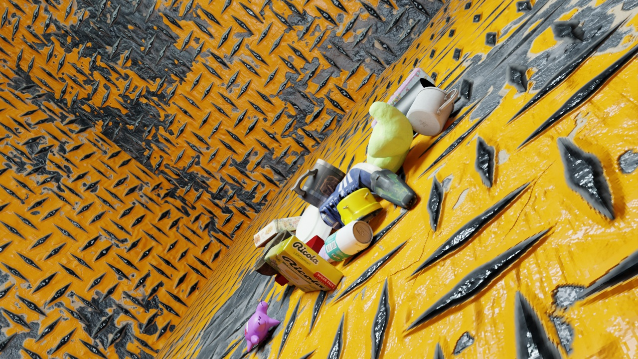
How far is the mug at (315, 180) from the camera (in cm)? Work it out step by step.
Opposite edges: (330, 164), (304, 200)
Real size across the line of sight ≈ 11.0 cm
Apparent size = √((330 - 304)² + (200 - 164)²) = 44 px
Focal length ≈ 460 px
Distance from the camera = focal length × real size / apparent size = 460 × 11.0 / 44 = 115.0 cm
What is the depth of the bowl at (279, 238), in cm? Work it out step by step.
Opposite edges: (284, 230), (266, 275)
Real size across the line of sight ≈ 11.6 cm
Apparent size = √((284 - 266)² + (275 - 230)²) = 48 px
Distance from the camera = focal length × real size / apparent size = 460 × 11.6 / 48 = 111.2 cm
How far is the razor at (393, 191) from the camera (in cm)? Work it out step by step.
Opposite edges: (372, 172), (413, 205)
Real size across the line of sight ≈ 9.7 cm
Apparent size = √((413 - 372)² + (205 - 172)²) = 53 px
Distance from the camera = focal length × real size / apparent size = 460 × 9.7 / 53 = 84.2 cm
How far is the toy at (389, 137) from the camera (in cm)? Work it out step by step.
Opposite edges: (392, 105), (388, 169)
Real size across the line of sight ≈ 13.9 cm
Apparent size = √((392 - 388)² + (169 - 105)²) = 64 px
Distance from the camera = focal length × real size / apparent size = 460 × 13.9 / 64 = 99.9 cm
